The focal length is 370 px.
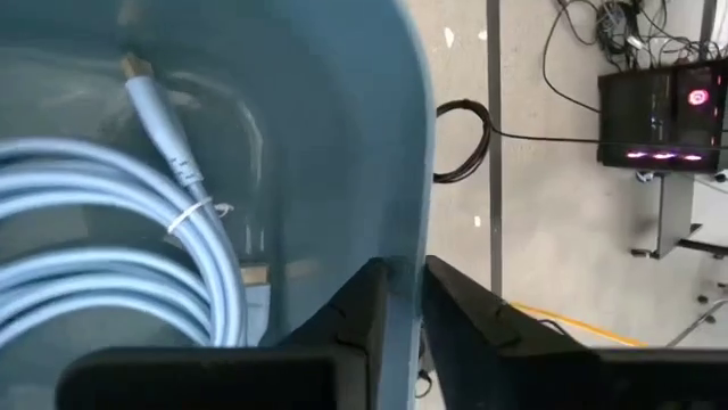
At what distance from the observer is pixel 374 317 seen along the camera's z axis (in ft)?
0.227

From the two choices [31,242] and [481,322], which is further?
[31,242]

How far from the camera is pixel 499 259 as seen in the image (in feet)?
4.655

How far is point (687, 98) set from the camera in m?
1.427

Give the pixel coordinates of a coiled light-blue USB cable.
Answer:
(102,238)

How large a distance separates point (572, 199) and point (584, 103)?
0.409 meters

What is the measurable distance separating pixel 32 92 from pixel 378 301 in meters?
0.174

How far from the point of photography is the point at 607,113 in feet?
5.185

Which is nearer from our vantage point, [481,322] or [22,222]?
[481,322]

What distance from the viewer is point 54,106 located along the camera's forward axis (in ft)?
0.512

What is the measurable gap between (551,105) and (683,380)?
160.0 cm

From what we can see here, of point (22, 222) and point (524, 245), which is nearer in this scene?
point (22, 222)

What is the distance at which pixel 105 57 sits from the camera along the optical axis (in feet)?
0.531

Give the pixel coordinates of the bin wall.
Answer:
(340, 136)

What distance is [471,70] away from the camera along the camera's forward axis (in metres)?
1.190

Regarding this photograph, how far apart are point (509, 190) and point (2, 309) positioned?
142.5 centimetres

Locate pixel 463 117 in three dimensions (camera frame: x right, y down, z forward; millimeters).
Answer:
(314, -287, 1179)

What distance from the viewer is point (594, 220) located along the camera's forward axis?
1721 mm

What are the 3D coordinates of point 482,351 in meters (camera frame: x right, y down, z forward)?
(0.020, 0.025, 0.063)
